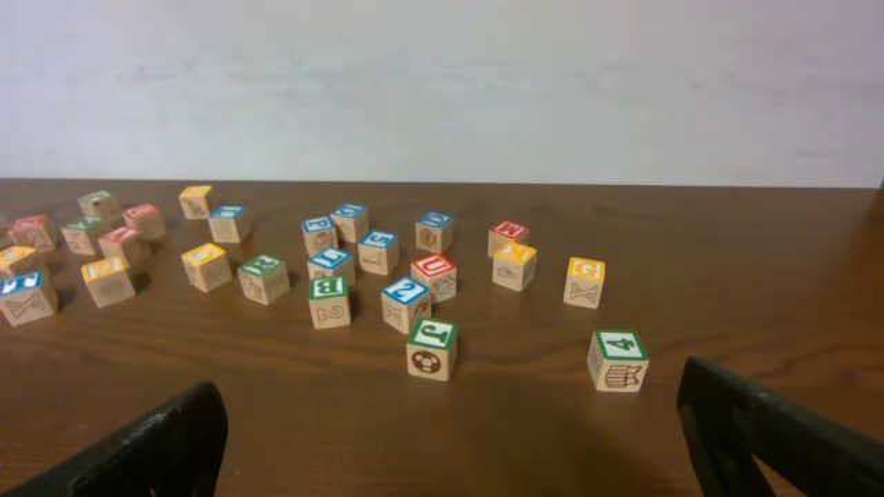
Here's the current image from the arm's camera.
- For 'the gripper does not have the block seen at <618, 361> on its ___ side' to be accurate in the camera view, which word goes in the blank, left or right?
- left
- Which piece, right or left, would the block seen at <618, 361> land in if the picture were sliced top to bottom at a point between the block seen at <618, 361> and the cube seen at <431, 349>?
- right
